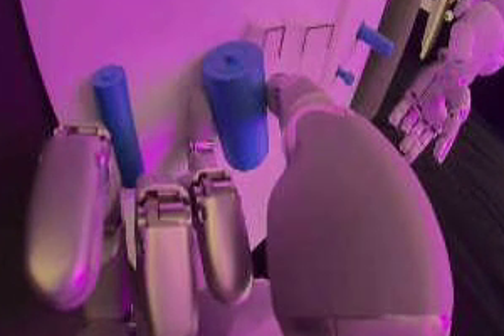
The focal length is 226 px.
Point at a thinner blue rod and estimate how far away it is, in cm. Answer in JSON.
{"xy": [115, 125], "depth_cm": 8.1}
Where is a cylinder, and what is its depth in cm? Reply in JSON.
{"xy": [236, 103], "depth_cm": 11.2}
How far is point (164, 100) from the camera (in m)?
0.110
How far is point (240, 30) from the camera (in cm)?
12.5
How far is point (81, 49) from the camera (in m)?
0.070
